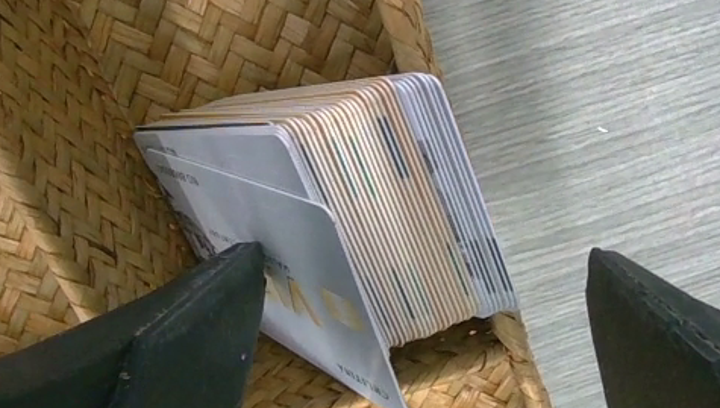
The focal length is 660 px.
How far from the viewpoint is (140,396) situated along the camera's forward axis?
9.0 cm

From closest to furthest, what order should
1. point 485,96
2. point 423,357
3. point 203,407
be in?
point 203,407 → point 423,357 → point 485,96

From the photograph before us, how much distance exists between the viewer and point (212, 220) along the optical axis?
6.59 inches

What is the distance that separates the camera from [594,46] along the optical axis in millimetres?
179

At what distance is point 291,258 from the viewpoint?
14.1cm

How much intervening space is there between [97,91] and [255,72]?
0.041 m

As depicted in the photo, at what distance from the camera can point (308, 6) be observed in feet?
0.580

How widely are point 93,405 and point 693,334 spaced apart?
0.251ft

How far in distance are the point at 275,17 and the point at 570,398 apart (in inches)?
6.28

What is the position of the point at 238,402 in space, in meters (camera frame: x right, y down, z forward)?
(-0.023, 0.039, 0.133)

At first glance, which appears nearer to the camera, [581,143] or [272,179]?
[272,179]

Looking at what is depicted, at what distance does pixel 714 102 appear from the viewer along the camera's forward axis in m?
0.184

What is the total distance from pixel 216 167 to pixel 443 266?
0.188ft

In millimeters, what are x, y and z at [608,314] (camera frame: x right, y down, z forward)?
(49, 22, 126)

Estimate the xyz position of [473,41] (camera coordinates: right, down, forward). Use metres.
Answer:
(0.032, -0.045, 0.179)

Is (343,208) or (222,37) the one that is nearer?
(343,208)

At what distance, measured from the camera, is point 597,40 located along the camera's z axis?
0.178m

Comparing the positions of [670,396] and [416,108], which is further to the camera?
[416,108]

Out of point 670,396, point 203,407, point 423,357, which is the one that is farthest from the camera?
point 423,357

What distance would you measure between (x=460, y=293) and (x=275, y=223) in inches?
1.60

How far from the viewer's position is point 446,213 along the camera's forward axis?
123 mm

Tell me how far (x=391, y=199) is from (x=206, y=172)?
0.054 meters

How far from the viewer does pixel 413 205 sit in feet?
0.401
